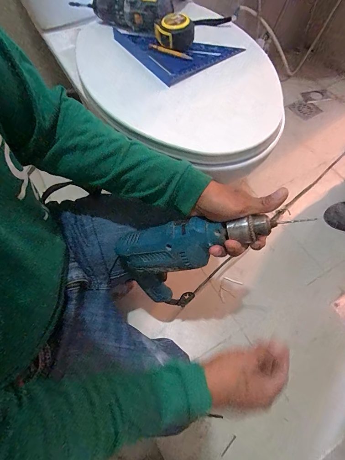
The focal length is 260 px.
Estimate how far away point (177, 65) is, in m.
0.48
